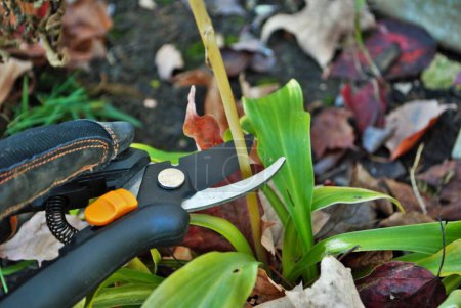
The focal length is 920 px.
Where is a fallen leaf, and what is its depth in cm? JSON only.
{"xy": [323, 290], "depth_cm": 47.3}
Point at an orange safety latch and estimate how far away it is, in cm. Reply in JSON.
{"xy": [110, 207], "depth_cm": 47.0}
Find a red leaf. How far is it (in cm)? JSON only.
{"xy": [382, 43], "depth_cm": 81.5}
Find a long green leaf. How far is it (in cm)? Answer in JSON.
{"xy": [289, 143], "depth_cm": 55.9}
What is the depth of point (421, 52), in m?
0.80
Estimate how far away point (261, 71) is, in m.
0.81
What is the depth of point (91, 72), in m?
0.82
